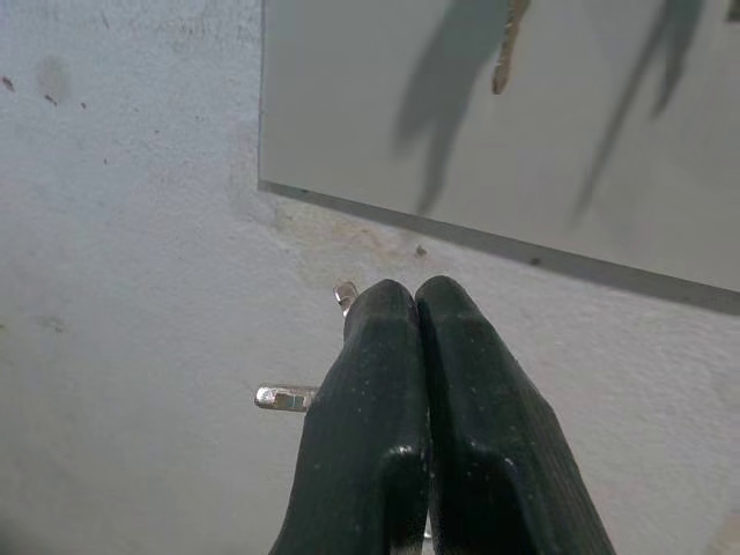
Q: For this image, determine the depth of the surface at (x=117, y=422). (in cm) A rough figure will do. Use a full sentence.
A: The z-distance from the camera to the surface at (x=117, y=422) is 39 centimetres.
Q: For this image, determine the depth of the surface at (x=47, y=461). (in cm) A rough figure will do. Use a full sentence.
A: The z-distance from the camera to the surface at (x=47, y=461) is 47 centimetres.
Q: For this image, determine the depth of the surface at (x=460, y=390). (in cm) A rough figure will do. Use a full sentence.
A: The z-distance from the camera to the surface at (x=460, y=390) is 6 centimetres.
